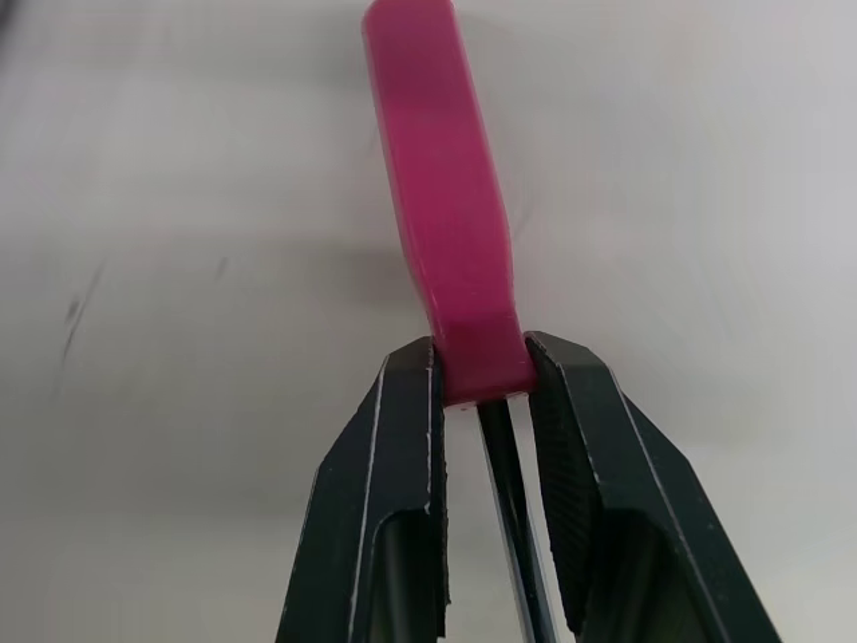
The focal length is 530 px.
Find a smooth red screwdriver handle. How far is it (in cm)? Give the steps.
Position in the image: (453, 228)
Endpoints: (397, 208), (497, 185)
Size in pixels = √((497 - 397)² + (208 - 185)²) = 103 px
Real size ≈ 1.9 cm
Distance from the camera = focal length × real size / size in pixels = 530 × 1.9 / 103 = 9.8 cm
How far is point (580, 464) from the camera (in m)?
0.064
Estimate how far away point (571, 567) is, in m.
0.067
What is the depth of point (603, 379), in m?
0.074
